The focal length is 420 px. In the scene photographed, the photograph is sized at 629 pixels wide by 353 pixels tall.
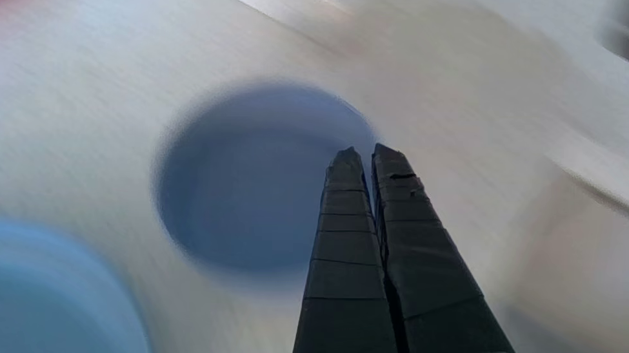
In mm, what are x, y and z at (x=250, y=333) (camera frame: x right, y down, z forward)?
(-33, 82, 217)

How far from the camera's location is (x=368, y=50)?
0.330 metres

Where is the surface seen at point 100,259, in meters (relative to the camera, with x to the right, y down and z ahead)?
(-0.113, 0.044, 0.226)

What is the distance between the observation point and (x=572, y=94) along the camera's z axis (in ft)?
1.083

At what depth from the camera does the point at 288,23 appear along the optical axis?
1.051 feet

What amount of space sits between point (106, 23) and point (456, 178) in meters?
0.280

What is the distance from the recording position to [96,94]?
29.0cm

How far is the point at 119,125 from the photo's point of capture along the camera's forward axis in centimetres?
27.8

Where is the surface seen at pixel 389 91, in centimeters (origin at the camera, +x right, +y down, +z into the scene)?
(5.6, -6.4, 31.3)

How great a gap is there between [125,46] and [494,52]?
29.0cm

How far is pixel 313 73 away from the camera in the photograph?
307 millimetres

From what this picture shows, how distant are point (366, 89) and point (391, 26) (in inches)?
2.87

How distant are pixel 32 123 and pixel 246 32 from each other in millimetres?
154

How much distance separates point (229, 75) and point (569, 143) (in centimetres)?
25.4

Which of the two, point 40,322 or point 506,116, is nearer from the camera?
point 40,322

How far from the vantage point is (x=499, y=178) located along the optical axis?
0.282 m

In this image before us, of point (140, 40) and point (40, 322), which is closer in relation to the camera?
point (40, 322)

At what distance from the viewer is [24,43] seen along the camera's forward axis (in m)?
0.307

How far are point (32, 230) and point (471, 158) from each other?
27.1 cm

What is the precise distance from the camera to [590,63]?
1.147 feet

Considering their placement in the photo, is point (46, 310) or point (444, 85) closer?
point (46, 310)
